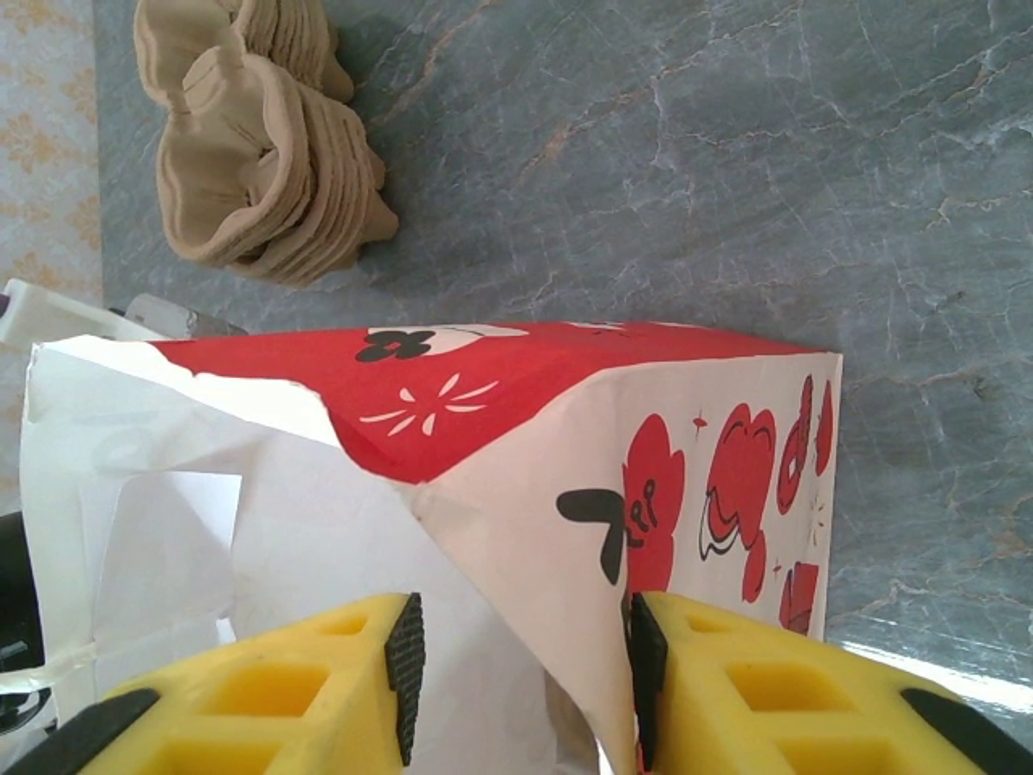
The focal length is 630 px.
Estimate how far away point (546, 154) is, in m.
0.357
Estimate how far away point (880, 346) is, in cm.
27.2
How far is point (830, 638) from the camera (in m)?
0.288
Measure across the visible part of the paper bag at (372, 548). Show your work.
Actual size ~ 28.5 cm
Edge pixels: (31, 548), (827, 548)
Size in the image = 827 - 31 = 796 px
